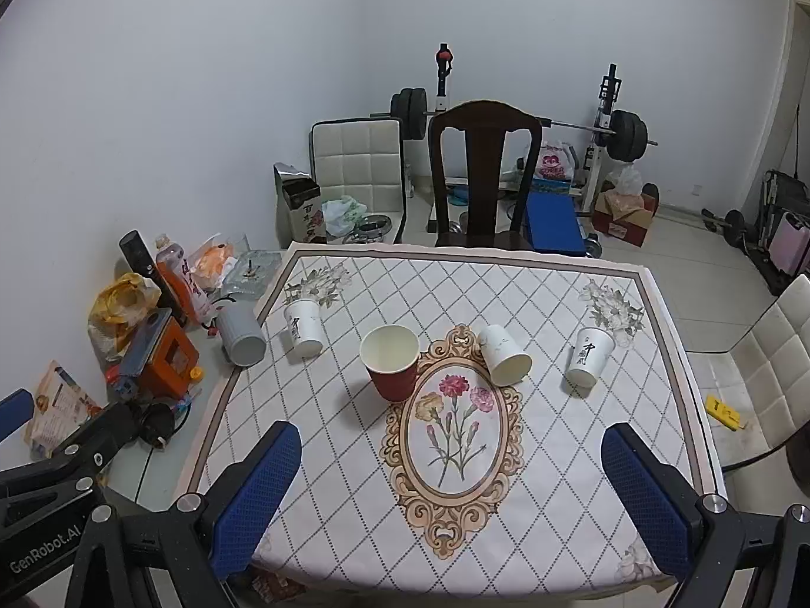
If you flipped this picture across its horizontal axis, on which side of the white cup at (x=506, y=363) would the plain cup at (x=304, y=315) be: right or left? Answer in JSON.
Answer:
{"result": "left"}
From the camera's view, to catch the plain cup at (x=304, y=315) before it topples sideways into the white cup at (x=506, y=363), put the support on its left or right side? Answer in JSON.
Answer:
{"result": "right"}
